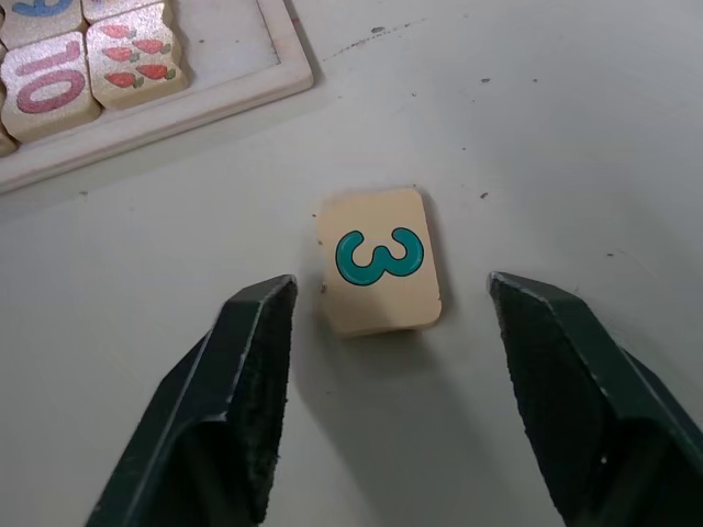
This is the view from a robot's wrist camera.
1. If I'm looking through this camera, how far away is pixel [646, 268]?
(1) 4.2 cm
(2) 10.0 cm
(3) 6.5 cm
(2) 10.0 cm
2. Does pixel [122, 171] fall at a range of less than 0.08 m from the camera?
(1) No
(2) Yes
(1) No
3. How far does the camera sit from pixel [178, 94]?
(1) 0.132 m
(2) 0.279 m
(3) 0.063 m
(1) 0.132 m
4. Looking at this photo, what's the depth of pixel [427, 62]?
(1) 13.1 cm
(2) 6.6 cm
(1) 13.1 cm
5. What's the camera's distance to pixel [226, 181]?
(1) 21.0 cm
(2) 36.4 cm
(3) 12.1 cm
(3) 12.1 cm
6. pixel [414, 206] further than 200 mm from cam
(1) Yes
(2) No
(2) No
